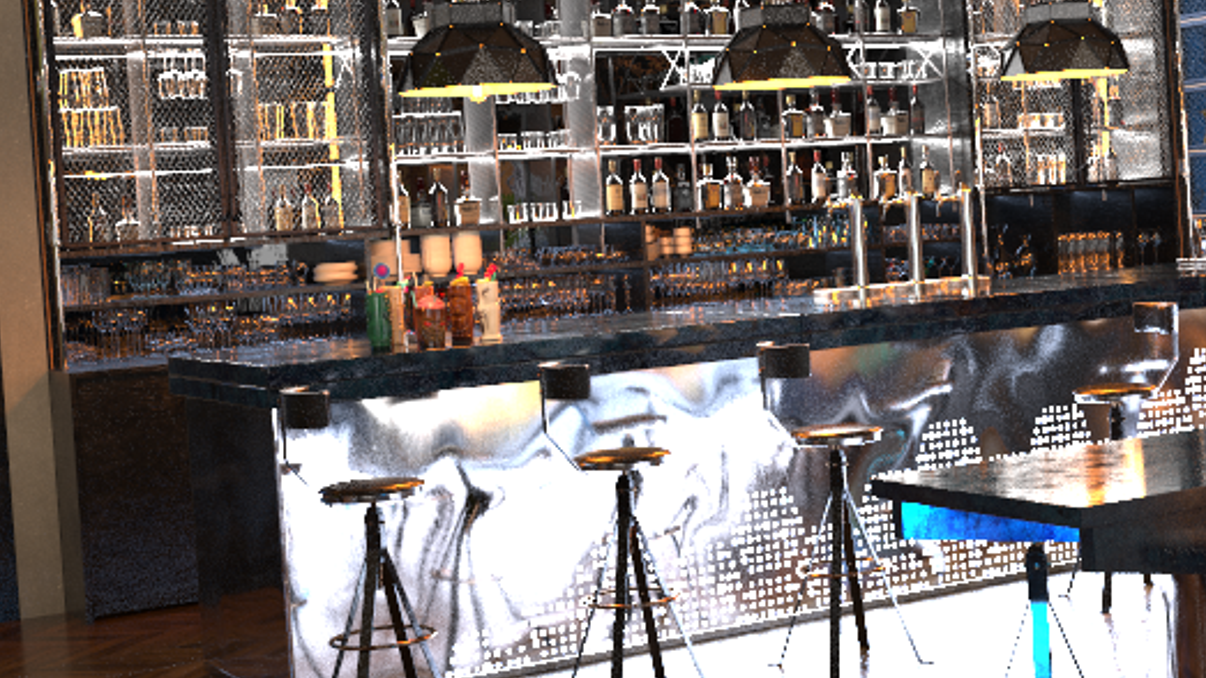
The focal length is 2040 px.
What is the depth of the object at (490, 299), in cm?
723.7
